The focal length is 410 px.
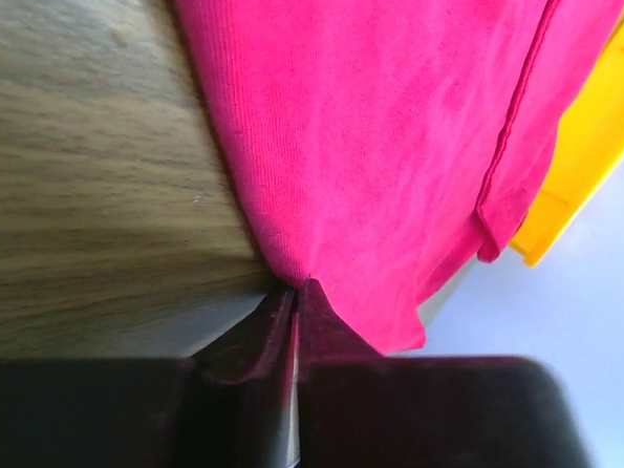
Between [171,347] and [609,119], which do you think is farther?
[609,119]

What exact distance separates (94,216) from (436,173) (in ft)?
0.482

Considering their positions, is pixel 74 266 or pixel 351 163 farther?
pixel 351 163

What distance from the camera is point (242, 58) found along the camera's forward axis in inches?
2.95

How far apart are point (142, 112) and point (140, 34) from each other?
1.2 cm

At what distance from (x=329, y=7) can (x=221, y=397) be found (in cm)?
7.7

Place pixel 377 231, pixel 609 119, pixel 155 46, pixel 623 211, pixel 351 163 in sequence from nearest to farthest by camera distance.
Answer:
pixel 155 46 < pixel 351 163 < pixel 377 231 < pixel 609 119 < pixel 623 211

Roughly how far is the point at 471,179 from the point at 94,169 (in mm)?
216

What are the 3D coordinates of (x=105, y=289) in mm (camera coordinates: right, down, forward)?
(-44, 12, 86)

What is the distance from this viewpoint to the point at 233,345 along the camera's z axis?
0.086 meters

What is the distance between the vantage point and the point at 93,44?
5.7cm

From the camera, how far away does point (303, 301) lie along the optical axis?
0.117 meters

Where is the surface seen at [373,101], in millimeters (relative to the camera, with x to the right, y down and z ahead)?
(18, -38, 117)

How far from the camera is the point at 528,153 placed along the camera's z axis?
0.281 metres

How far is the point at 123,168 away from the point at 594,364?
0.649 m

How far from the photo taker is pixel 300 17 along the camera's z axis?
8.0cm

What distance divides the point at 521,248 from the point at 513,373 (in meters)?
0.376

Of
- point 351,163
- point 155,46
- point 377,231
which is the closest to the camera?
point 155,46

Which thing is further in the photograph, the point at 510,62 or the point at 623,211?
the point at 623,211

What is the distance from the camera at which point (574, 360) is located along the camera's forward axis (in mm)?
551

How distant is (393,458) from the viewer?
30 mm

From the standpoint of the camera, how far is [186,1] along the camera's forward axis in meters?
0.063

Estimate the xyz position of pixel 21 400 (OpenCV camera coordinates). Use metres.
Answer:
(-0.023, 0.013, 0.032)
